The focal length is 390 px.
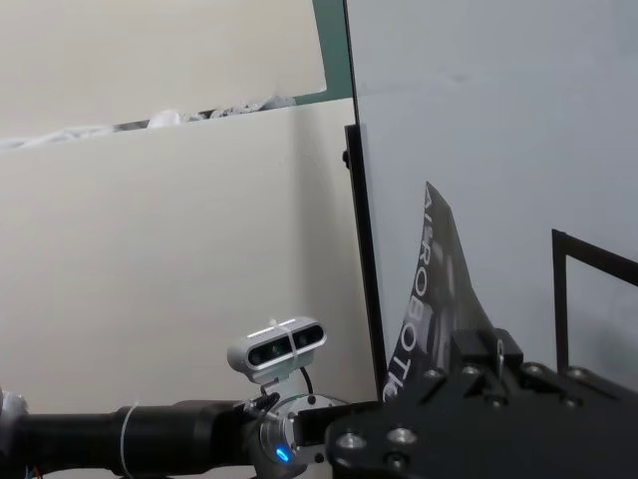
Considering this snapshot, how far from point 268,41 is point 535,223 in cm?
73.7

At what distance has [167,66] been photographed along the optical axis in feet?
2.777

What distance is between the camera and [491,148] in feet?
1.194

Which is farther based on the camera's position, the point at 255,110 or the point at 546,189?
the point at 255,110

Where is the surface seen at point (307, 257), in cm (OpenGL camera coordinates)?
(-2.8, -2.8, -80.6)

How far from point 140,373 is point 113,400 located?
75 millimetres

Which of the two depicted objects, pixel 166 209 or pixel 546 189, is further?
pixel 166 209

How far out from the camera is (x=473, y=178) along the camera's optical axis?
402 millimetres

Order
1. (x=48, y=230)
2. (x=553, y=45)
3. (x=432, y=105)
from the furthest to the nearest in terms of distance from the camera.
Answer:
1. (x=48, y=230)
2. (x=432, y=105)
3. (x=553, y=45)

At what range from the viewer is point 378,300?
0.765 meters

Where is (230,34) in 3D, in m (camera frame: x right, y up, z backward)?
(-0.197, 0.456, -0.849)

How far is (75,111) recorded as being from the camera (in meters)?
0.819

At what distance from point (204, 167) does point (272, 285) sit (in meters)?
0.273

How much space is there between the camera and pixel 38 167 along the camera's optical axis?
75.2cm

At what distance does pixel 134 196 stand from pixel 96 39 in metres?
0.360

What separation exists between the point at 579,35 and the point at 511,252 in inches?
7.21

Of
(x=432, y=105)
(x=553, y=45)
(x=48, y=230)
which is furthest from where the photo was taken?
(x=48, y=230)

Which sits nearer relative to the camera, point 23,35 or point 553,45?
point 553,45

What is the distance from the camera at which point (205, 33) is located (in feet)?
2.777

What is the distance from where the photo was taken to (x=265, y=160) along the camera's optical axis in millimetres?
790

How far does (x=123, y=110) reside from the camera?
2.687 feet

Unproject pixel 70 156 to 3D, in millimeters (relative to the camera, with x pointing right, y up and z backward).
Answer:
(-488, 171, -757)

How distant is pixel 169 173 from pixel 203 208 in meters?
0.095
